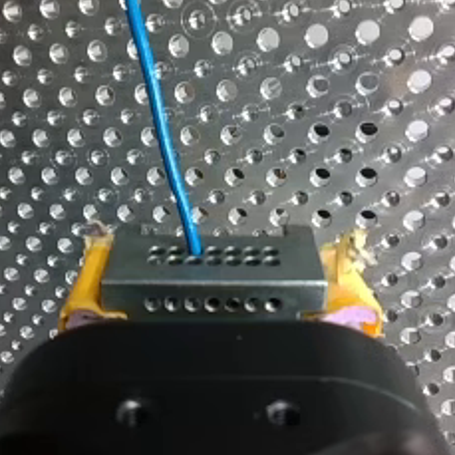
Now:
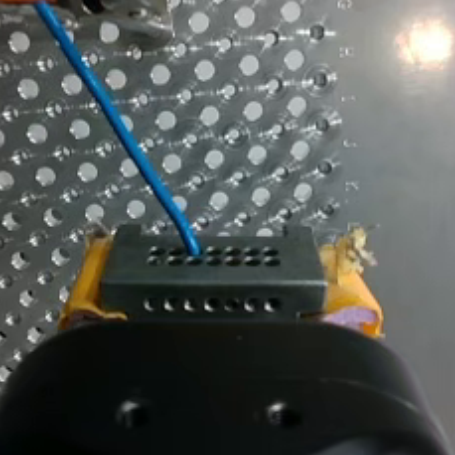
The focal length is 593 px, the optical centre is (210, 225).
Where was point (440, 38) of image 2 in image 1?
out of view
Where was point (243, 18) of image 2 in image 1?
out of view
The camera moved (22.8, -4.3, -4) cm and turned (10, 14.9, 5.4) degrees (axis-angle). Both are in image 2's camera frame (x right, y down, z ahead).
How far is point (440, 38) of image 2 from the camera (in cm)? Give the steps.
Match in image 1: out of view, so can't triangulate
Depth by eye: about 26.4 cm
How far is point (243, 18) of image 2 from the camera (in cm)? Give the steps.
Match in image 1: out of view, so can't triangulate
Depth by eye: about 26.2 cm
